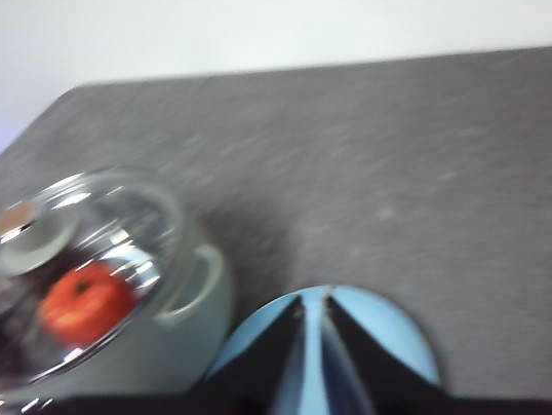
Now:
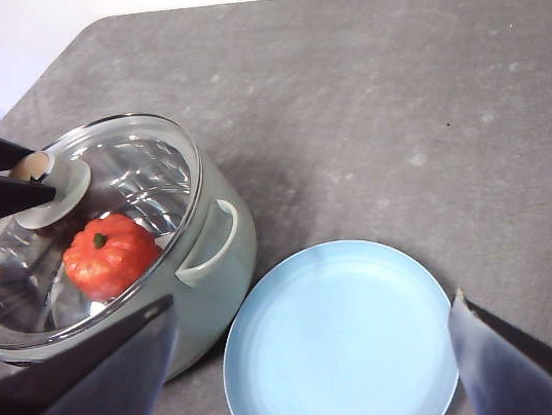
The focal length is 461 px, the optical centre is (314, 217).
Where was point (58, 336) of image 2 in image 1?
[36, 379]
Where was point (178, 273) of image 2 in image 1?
[157, 317]
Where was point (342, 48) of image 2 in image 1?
[312, 115]
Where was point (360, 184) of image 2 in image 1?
[334, 235]
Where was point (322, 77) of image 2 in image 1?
[295, 140]
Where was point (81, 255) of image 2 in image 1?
[59, 303]
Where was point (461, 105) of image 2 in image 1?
[423, 164]
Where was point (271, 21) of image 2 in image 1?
[245, 90]
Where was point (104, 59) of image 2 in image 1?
[80, 121]
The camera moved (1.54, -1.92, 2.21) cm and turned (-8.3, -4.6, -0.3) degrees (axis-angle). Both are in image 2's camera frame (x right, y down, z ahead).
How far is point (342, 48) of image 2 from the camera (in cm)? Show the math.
Match in image 1: (312, 115)
Lens distortion: small
Without the rotation = (312, 115) rotated by (8.3, 4.6, 0.3) degrees = (351, 42)
Shift in x = 351 - 342 = 9 px, too small to triangulate
Depth: about 65.8 cm
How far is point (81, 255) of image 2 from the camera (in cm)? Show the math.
Match in image 1: (59, 303)
Lens distortion: small
Without the rotation = (59, 303) rotated by (8.3, 4.6, 0.3) degrees = (109, 232)
Shift in x = 109 - 81 = 28 px
Pixels from centre = 109 - 314 = -205 px
Depth = (focal length * move right - pixels from centre * move ahead) / shift = (461 * 1.54 - (-205) * 2.21) / 28 = (709.94 - (-453.05)) / 28 = 1162.99 / 28 = 41.5 cm
